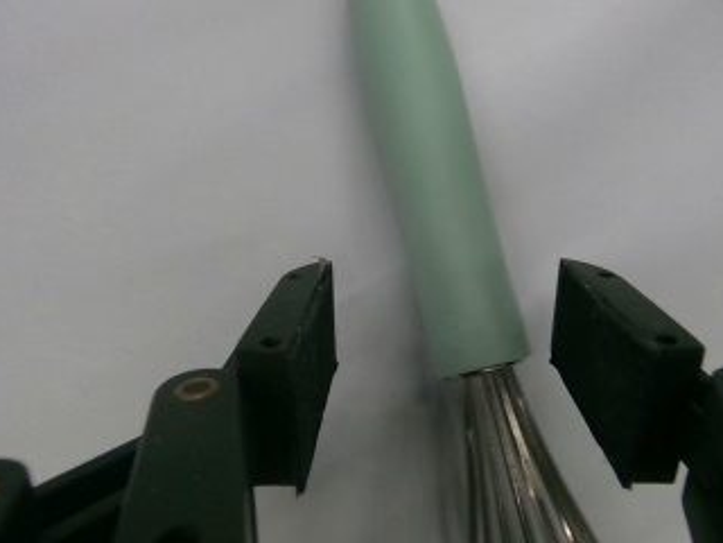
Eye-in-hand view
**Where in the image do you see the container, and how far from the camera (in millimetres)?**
No container in this image

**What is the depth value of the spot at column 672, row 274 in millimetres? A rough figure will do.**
~127 millimetres

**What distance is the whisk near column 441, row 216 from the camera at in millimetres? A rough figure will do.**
~95 millimetres

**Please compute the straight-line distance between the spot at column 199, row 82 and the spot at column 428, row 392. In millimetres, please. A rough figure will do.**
~106 millimetres

